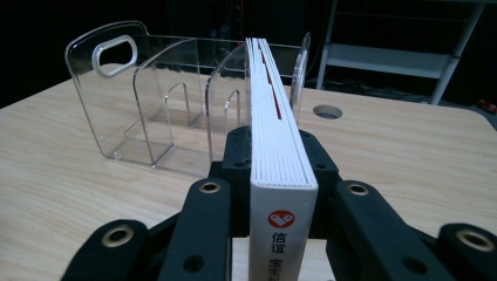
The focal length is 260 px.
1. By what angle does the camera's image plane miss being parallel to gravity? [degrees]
36°.
